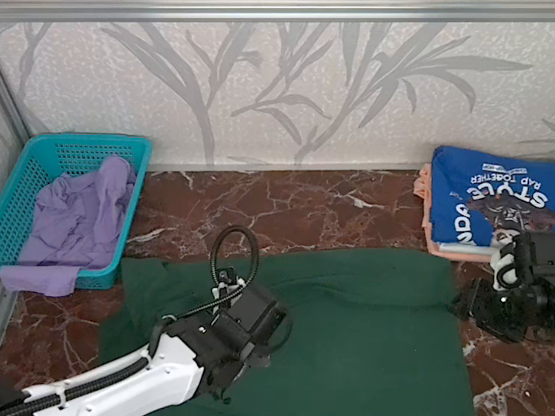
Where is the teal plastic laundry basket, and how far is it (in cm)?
(4, 242), 103.9 cm
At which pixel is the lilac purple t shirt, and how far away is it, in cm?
(78, 222), 112.2 cm
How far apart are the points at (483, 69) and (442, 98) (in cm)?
9.8
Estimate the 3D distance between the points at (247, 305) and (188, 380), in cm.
13.5
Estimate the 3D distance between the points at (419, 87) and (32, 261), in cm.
85.1
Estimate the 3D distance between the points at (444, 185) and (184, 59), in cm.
57.1
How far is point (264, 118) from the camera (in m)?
1.19
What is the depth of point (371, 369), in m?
0.95
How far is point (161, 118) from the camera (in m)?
1.18
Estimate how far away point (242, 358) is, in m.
0.67
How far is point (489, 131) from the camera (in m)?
1.22
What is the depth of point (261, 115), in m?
1.18
